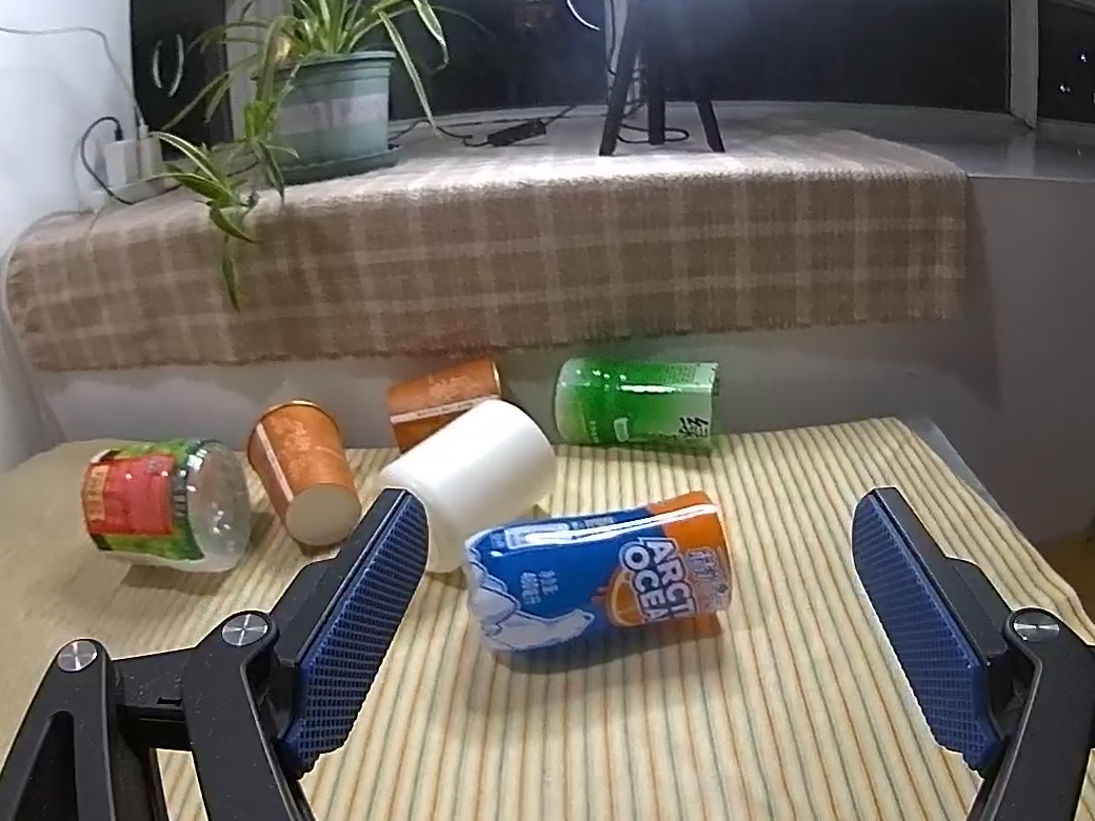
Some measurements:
### Set the gripper width for the green bottle at 637,400: how wide is it?
a) 6cm
b) 4cm
a) 6cm

### In the real world, how long is the green bottle at 637,400?
a) 22cm
b) 11cm
b) 11cm

### Who is nearer to the camera, the white cup or the blue-and-orange bottle at 600,576?
a) the white cup
b) the blue-and-orange bottle
b) the blue-and-orange bottle

### How much distance separates the camera from the green bottle at 637,400?
a) 44cm
b) 22cm
c) 86cm
a) 44cm

